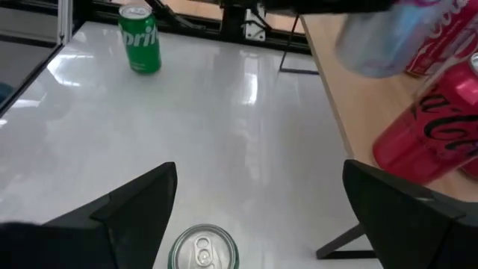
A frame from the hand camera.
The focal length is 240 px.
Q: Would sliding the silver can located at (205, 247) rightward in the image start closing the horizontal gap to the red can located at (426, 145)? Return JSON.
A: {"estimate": "yes"}
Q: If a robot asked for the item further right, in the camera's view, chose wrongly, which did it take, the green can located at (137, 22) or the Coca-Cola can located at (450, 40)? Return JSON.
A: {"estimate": "the green can"}
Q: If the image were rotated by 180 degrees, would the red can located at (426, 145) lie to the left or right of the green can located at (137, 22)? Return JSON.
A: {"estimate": "left"}
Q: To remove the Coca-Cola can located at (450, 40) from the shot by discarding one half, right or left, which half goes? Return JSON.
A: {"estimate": "right"}
